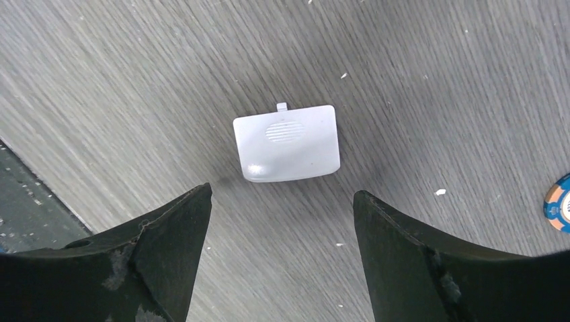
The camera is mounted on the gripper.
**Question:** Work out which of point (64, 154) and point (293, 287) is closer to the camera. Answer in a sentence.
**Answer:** Point (64, 154) is nearer the lens.

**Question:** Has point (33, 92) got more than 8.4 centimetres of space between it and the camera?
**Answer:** Yes

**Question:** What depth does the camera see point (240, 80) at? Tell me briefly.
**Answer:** Close to 13.7 centimetres.

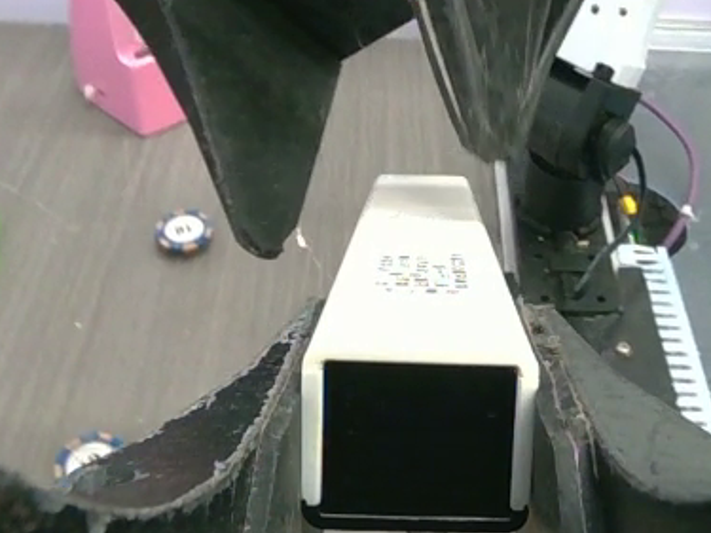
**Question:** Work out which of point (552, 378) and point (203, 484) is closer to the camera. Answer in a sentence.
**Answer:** Point (203, 484) is nearer the lens.

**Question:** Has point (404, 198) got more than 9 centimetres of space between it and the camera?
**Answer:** Yes

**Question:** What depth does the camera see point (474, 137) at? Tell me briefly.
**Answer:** Close to 16.1 centimetres.

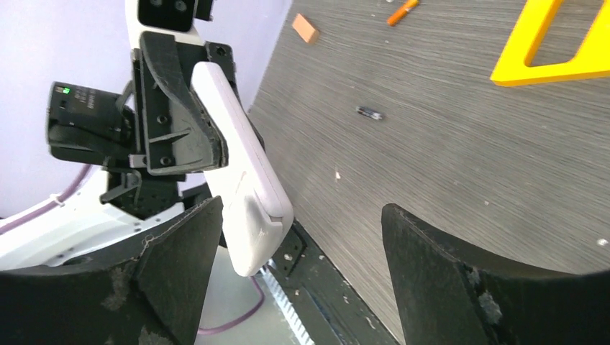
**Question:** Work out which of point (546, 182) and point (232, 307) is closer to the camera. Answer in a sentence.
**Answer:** Point (546, 182) is nearer the lens.

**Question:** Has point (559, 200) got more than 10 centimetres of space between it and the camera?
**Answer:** Yes

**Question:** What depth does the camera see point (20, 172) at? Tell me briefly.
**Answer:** Close to 58.2 centimetres.

